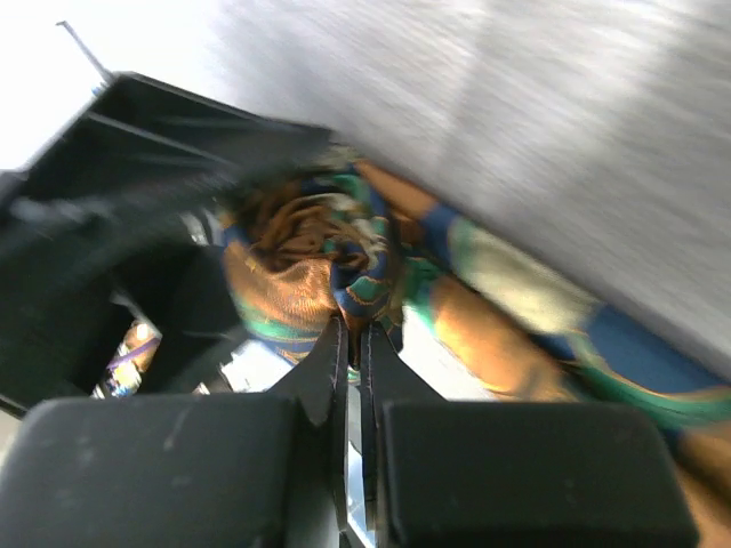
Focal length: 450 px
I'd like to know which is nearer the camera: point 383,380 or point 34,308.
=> Point 383,380.
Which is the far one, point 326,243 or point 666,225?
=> Point 326,243.
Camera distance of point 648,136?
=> Approximately 83 millimeters.
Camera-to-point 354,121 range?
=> Approximately 156 millimeters.
